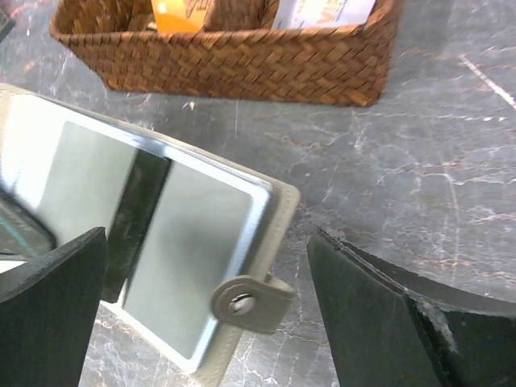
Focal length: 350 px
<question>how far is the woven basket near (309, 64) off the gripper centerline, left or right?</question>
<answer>Looks like 0.064 m to the right.</answer>
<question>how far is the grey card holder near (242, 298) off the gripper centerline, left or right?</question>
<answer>Looks like 0.014 m to the right.</answer>
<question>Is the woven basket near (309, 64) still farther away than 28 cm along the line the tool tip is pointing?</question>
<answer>no</answer>
